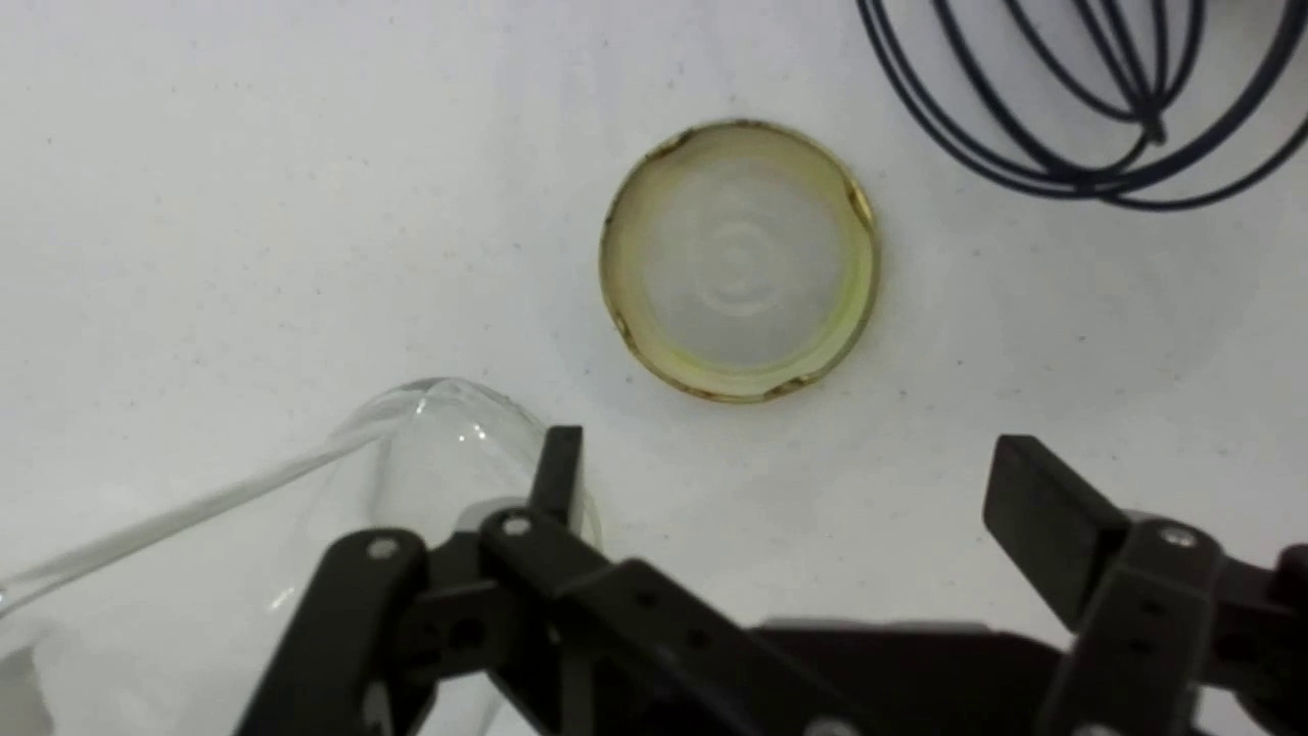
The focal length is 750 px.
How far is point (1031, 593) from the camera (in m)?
0.186
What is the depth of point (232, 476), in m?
0.254
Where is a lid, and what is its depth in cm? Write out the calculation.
Position in the image: (740, 267)
Edges: (739, 120), (739, 403)
Size in pixels = 403 - 120 = 283 px
Actual size ~ 6.9 cm
Distance = focal length * actual size / size in pixels = 750 * 6.9 / 283 = 18.3 cm
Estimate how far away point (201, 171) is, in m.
0.225
